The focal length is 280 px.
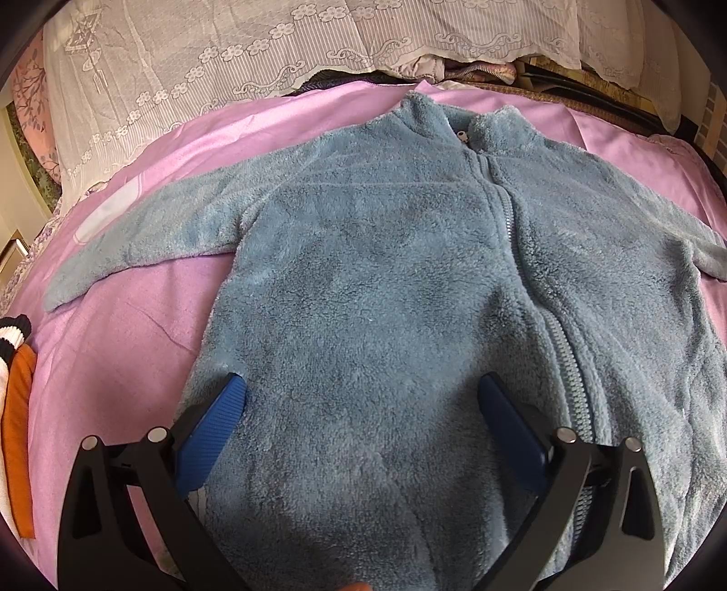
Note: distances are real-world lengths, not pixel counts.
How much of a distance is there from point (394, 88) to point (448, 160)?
0.28 meters

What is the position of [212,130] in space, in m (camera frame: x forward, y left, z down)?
(0.371, 0.259, -0.292)

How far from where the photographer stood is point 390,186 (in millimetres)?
179

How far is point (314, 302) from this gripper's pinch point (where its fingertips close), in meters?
0.04

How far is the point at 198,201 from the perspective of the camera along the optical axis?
8.04 inches

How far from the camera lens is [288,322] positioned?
126 mm

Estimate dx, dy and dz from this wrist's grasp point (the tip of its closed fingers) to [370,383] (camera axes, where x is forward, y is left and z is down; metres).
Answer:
(-0.025, -0.004, -0.002)

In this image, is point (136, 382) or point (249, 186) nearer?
point (136, 382)

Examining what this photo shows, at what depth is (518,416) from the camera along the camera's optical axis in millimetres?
73

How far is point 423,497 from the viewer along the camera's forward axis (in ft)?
0.25

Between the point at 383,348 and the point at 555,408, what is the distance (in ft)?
0.24

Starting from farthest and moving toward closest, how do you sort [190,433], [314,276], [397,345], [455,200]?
[455,200] > [314,276] > [397,345] > [190,433]

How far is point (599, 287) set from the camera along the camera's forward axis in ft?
0.37

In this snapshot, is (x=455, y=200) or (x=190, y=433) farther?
(x=455, y=200)

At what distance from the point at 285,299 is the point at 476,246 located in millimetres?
103

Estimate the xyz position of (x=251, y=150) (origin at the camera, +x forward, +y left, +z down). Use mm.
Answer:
(299, 140, -187)

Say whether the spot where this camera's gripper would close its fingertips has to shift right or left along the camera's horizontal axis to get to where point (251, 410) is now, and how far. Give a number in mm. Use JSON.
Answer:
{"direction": "left", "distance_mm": 45}

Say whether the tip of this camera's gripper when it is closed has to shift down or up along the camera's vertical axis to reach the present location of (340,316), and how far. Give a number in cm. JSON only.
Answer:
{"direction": "up", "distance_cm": 2.7}

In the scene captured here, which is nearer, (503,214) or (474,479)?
(474,479)

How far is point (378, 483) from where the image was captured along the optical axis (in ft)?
0.27

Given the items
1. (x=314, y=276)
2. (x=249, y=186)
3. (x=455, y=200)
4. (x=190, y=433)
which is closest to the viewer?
(x=190, y=433)

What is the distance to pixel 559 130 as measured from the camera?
9.97 inches

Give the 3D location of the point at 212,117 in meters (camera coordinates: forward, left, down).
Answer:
(0.406, 0.293, -0.354)

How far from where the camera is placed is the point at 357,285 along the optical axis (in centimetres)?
13.4

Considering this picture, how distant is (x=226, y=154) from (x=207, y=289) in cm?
23.6

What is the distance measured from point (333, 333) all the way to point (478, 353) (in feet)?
0.20

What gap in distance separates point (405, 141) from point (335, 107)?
19.8cm
